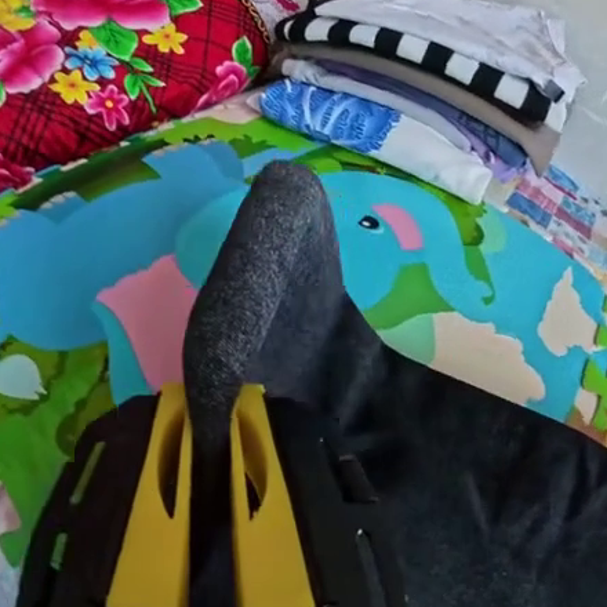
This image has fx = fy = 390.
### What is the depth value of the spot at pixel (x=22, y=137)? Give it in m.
0.397

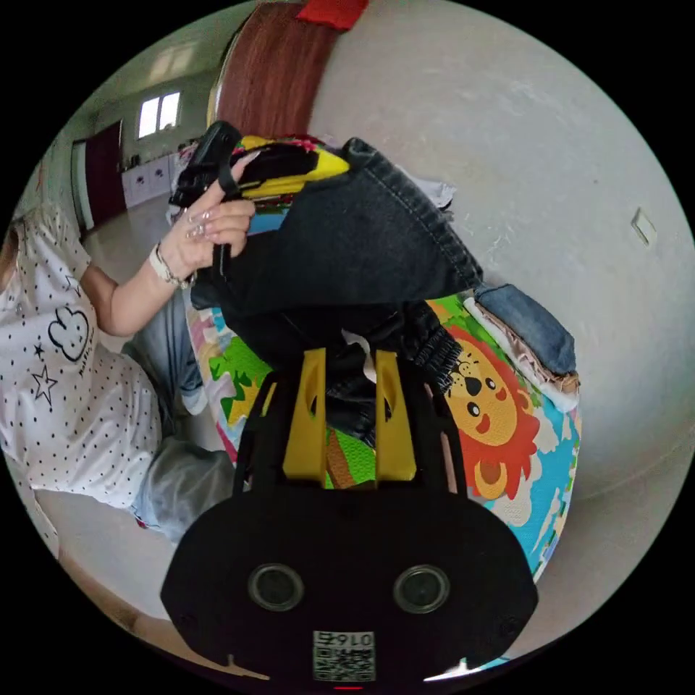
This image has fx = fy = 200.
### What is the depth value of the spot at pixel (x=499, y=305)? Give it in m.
0.459

